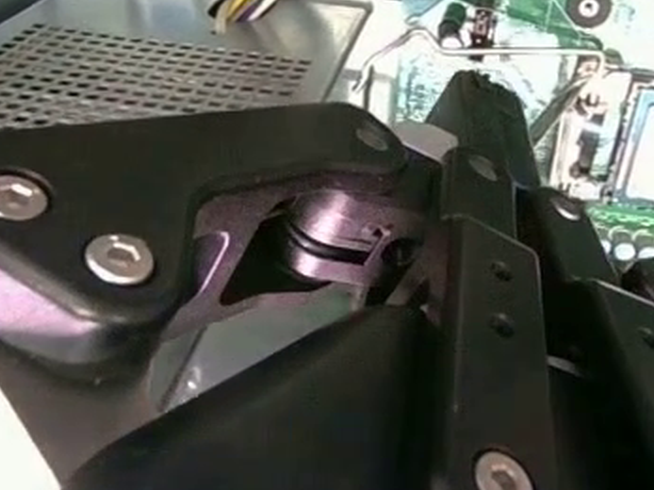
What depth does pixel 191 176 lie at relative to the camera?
88 millimetres

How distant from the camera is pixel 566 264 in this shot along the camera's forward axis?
108 mm

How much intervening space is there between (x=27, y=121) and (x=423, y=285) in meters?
0.10

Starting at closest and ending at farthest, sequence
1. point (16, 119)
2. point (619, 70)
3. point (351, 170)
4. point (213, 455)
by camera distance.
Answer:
point (213, 455) < point (351, 170) < point (16, 119) < point (619, 70)

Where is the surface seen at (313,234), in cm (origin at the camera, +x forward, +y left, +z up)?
(11.3, 0.2, 0.2)

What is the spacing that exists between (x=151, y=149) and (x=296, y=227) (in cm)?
3.0

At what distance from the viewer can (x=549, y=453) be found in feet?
0.23

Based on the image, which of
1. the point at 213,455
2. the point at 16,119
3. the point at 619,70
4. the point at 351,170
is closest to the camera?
the point at 213,455

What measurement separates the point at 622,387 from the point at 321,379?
0.114ft

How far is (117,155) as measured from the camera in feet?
0.28

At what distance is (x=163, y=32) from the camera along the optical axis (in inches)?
7.47

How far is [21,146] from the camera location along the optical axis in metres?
0.08

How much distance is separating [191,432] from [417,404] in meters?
0.02

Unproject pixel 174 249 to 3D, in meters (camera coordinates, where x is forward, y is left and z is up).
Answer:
(0.078, 0.015, 0.000)

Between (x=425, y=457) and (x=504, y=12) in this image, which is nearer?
(x=425, y=457)

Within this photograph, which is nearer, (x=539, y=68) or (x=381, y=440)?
(x=381, y=440)

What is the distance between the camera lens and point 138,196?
8.2 cm

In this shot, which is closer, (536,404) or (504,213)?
(536,404)

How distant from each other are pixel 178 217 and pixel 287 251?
3.4 centimetres

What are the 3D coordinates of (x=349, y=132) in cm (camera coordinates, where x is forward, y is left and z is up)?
(11.1, -0.3, 1.7)

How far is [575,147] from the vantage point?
0.683 ft

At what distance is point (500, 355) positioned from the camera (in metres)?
0.08

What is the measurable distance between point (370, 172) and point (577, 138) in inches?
4.77
